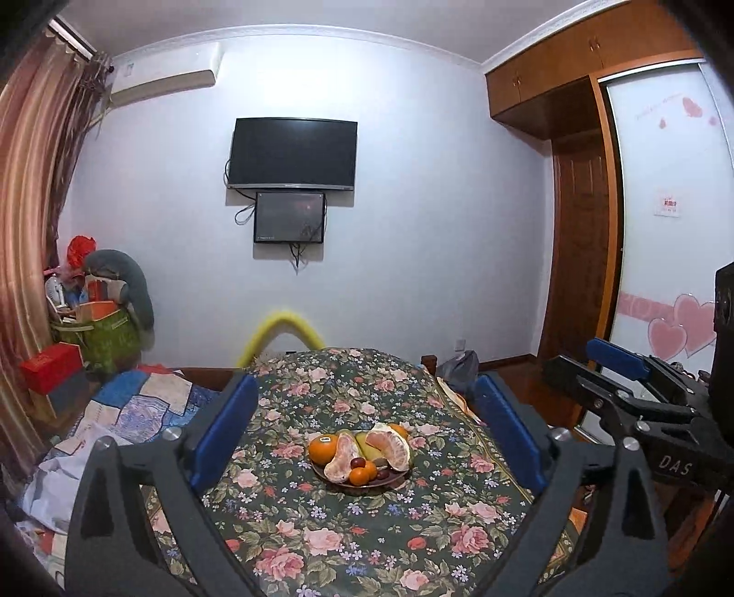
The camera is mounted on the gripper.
**Question:** Where along the depth axis is the dark round plate at column 389, row 480, counting from the camera (feet)?
**Answer:** Measured from the camera, the dark round plate at column 389, row 480 is 1.3ft away.

**Question:** Estimate how far from the lens the surface at column 175, row 138 is. Use feet.
**Answer:** The surface at column 175, row 138 lies at roughly 4.1ft from the camera.

**Question:** How far off is the surface at column 335, row 314 from whoever took this picture (feet)?
**Answer:** The surface at column 335, row 314 appears at a camera distance of 5.7ft.

**Question:** Compute the norm of the vector from the surface at column 299, row 191 to the dark round plate at column 389, row 480. Use feet.
**Answer:** The distance from the surface at column 299, row 191 to the dark round plate at column 389, row 480 is 4.8ft.

**Question:** Does the gap between the lens and the surface at column 258, row 312 exceed 7.5ft? True or false?
**Answer:** false

**Question:** Who is nearer to the camera, the surface at column 168, row 318 or the surface at column 470, row 257?
**Answer:** Measured from the camera, the closer of the surface at column 168, row 318 and the surface at column 470, row 257 is the surface at column 168, row 318.

